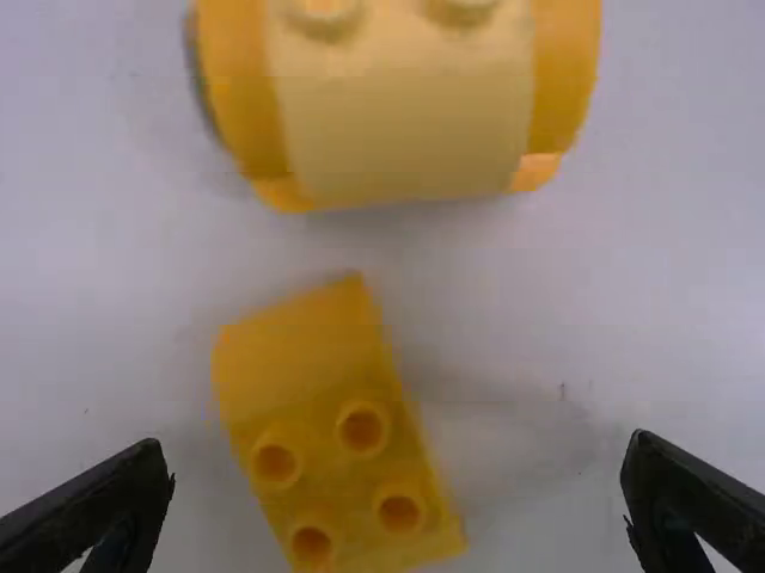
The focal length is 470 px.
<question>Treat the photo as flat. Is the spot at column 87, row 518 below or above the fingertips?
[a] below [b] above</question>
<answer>a</answer>
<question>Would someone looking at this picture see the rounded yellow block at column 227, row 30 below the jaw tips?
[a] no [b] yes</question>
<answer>a</answer>
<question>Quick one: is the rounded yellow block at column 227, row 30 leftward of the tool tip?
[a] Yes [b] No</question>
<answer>a</answer>
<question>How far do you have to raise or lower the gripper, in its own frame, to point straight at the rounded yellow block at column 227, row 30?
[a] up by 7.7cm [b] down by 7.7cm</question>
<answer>a</answer>
